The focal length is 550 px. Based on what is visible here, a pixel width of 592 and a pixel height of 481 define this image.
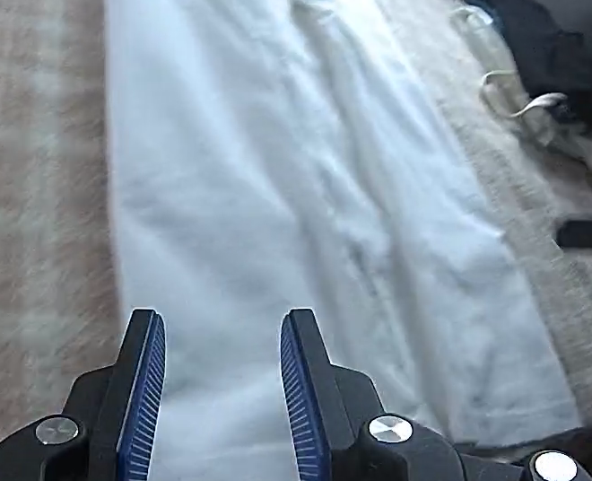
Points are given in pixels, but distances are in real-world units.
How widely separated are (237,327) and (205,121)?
0.322ft

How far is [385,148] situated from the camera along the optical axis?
299 millimetres

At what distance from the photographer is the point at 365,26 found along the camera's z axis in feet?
1.26

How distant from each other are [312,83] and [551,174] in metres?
0.25

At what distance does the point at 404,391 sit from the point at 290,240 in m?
0.08

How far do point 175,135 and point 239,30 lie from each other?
106 mm

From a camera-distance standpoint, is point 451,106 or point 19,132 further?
point 451,106

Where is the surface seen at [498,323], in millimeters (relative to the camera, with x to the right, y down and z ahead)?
(103, 43, 266)

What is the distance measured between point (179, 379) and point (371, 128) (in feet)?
0.63

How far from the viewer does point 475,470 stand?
75mm

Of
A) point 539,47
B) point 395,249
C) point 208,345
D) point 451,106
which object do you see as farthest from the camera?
point 539,47

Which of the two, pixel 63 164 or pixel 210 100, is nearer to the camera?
pixel 63 164

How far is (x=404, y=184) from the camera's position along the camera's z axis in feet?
0.95

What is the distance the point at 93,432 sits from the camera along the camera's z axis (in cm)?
7.7

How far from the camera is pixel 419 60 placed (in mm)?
424

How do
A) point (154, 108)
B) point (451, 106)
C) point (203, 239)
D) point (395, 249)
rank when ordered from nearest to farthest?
point (203, 239)
point (154, 108)
point (395, 249)
point (451, 106)

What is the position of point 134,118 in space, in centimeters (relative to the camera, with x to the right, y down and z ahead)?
(-6.6, -5.0, 21.5)

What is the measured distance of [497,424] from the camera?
0.23 meters

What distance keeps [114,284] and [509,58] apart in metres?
0.43

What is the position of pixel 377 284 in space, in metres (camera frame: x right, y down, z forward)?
(0.035, 0.019, 0.238)

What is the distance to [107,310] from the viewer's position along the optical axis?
0.555 feet

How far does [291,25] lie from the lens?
1.115ft

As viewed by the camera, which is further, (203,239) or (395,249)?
(395,249)
